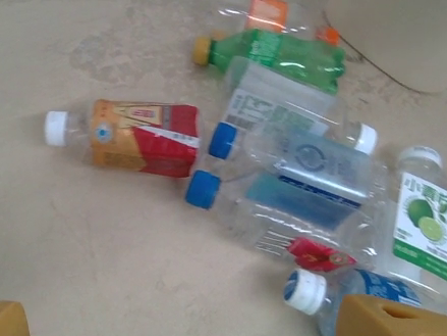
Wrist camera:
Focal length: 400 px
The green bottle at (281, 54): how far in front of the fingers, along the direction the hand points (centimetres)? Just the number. 35
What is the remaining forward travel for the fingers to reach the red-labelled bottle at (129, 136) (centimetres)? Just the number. 23
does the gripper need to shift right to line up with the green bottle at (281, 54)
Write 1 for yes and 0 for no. 1
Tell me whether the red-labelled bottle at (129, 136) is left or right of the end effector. left
